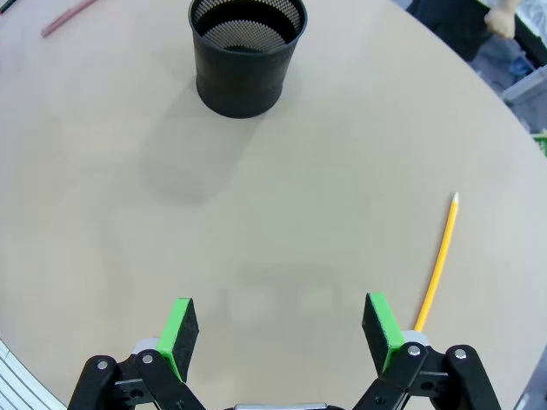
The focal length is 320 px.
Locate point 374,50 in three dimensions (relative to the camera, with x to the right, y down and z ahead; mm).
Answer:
(115, -177, 320)

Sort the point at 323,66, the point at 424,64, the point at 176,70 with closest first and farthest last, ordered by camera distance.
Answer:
the point at 176,70 → the point at 323,66 → the point at 424,64

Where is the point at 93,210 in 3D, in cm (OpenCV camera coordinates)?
(-15.8, 0.4, 24.8)

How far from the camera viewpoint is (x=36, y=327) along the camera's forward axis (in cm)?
22.0

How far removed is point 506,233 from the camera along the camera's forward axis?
0.310 metres

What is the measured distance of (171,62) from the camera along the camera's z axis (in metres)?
0.281

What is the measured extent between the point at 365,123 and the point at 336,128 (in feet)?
0.109

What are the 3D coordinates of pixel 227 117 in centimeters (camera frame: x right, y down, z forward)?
(-4.2, -8.0, 28.0)

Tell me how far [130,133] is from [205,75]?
0.300 feet

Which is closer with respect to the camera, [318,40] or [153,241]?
[153,241]

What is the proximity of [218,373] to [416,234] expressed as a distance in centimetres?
22.5

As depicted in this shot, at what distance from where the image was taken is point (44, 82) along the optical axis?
0.258 meters

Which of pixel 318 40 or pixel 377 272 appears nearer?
pixel 377 272

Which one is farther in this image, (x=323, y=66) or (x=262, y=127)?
(x=323, y=66)

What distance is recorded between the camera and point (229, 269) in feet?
0.847

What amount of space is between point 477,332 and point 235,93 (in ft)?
1.152

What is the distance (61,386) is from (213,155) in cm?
26.6

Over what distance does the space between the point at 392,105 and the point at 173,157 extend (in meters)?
0.228

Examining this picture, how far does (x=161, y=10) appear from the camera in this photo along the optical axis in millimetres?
290

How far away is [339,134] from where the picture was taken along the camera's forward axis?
11.57 inches

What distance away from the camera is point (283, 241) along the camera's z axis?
26.9 centimetres

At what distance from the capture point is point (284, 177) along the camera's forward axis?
27.9 centimetres

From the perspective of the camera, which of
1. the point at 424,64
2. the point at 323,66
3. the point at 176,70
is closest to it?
the point at 176,70
